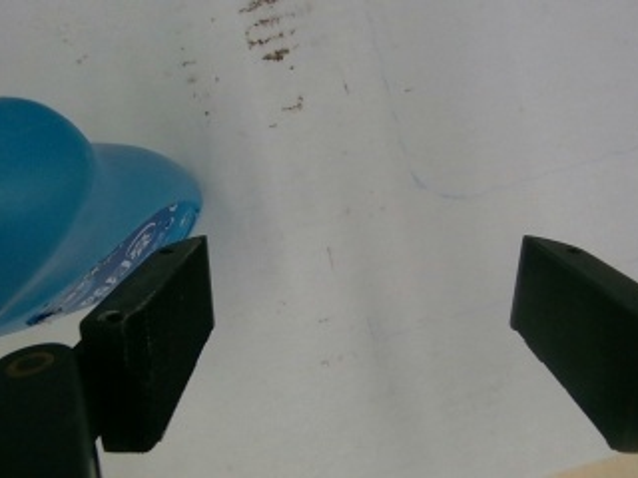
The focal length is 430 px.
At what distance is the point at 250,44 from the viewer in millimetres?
267

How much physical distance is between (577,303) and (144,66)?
0.878 feet

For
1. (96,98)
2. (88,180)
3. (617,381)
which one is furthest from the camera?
(96,98)

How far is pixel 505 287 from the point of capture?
0.923 ft

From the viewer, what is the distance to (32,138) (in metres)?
0.119

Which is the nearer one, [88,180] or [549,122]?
[88,180]

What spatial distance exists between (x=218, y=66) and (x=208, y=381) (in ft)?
0.646

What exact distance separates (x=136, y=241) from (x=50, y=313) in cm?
4.3

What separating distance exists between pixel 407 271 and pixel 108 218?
18.2 centimetres

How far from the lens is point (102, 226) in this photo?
0.155 metres

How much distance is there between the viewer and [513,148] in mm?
277

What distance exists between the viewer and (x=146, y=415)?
0.070 meters

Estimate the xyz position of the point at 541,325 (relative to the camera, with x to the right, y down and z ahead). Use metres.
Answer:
(0.048, 0.019, 0.092)

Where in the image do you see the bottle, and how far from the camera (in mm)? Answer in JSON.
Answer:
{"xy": [10, 218], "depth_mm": 114}

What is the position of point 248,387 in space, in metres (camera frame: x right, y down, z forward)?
(-0.045, 0.095, 0.276)

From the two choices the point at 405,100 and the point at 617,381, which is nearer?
the point at 617,381

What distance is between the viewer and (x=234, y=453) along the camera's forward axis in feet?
0.910

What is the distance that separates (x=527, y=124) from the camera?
27.7 cm
